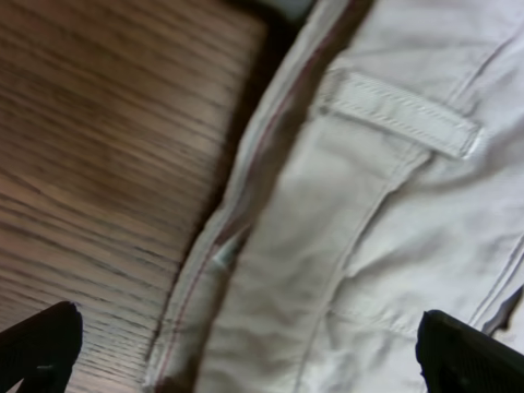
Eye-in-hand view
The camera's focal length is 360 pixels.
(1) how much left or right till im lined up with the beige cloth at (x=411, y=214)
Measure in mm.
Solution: 57 mm right
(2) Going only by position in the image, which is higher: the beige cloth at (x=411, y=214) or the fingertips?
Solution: the beige cloth at (x=411, y=214)
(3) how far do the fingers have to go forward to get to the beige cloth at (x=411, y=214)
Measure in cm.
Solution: 3.9 cm
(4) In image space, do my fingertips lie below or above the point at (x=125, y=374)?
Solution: above
